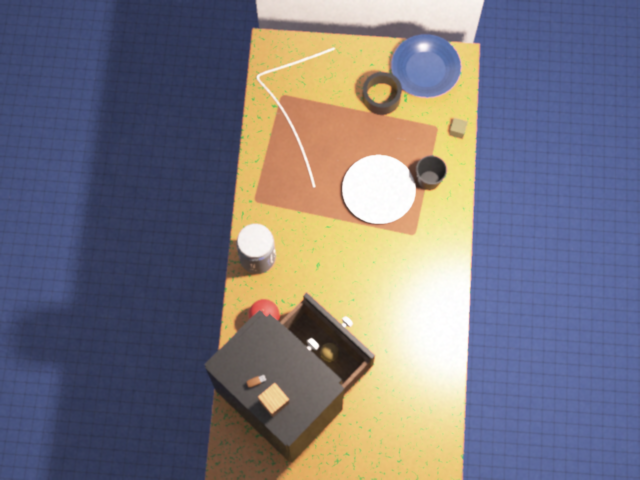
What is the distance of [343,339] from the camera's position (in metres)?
2.761

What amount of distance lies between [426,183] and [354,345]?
1.455 ft

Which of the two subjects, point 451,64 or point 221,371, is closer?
point 221,371

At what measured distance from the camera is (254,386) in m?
2.562

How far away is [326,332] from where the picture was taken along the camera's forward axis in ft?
9.351

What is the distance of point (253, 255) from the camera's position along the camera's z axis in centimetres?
279.0

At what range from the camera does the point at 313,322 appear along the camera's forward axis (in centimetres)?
286.4

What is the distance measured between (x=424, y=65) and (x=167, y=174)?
0.985 meters

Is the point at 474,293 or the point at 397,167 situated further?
the point at 474,293

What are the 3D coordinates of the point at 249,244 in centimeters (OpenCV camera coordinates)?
(-16.3, 1.0, 279.8)

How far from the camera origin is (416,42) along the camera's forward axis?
3090 mm

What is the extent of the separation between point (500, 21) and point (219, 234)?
1130 millimetres

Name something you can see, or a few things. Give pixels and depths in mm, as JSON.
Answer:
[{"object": "block", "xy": [458, 128], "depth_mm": 2994}, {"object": "ball", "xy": [329, 352], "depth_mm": 2798}]

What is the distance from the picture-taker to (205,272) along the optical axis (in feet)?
11.806

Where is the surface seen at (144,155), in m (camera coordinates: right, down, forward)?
(-0.539, -0.259, 3.715)

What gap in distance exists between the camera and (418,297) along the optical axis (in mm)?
2898

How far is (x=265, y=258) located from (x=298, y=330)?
192mm

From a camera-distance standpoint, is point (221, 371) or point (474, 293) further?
point (474, 293)
